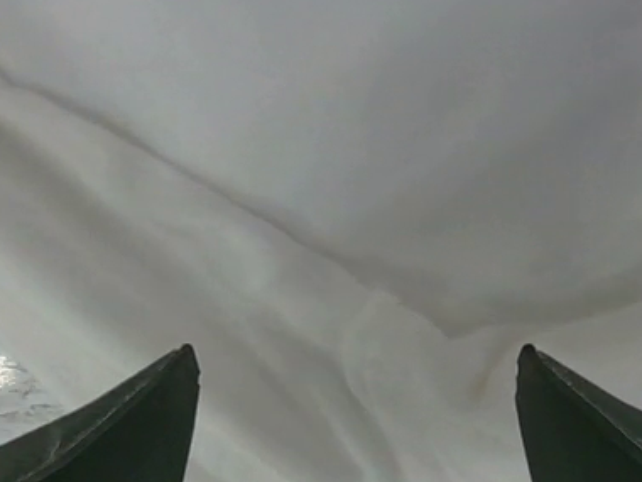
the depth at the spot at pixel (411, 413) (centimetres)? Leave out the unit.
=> 20.3
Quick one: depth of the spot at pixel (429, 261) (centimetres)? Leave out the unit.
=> 18.3
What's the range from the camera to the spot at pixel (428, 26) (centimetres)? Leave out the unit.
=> 15.9
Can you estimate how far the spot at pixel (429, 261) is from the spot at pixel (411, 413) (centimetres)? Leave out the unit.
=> 5.3
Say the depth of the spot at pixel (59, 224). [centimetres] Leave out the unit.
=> 18.0
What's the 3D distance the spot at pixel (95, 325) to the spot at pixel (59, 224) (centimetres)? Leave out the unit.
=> 3.1
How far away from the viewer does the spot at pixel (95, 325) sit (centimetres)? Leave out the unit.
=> 19.2
